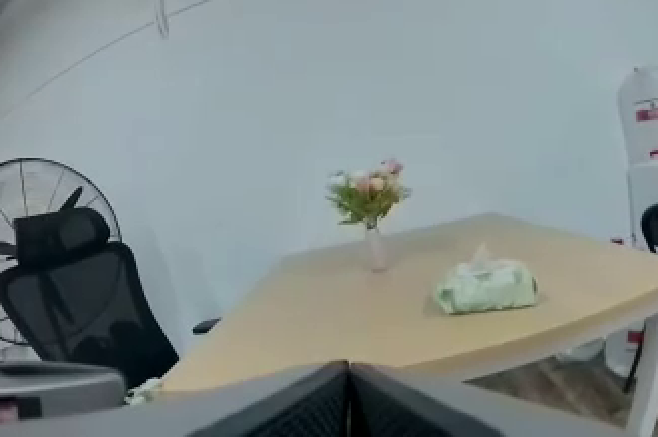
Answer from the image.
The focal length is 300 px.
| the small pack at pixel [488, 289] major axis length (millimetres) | 159 |
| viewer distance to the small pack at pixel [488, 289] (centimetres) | 46 |
